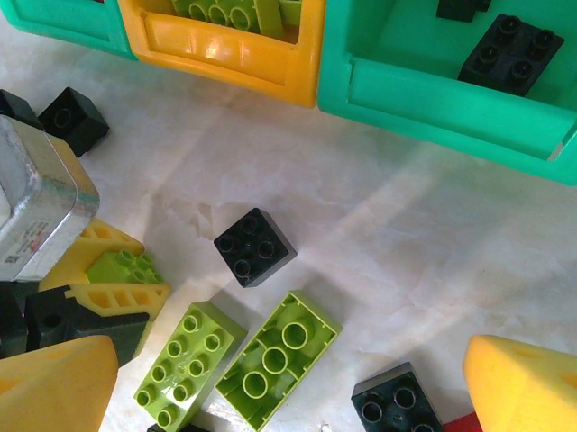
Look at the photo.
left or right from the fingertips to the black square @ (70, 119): Left.
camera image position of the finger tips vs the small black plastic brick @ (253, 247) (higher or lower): Lower.
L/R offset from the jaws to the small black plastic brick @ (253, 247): Left 0.02m.
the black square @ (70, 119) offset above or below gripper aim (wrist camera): Up 0.03m.
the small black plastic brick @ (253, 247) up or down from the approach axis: Down.
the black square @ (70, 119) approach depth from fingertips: 0.17m.
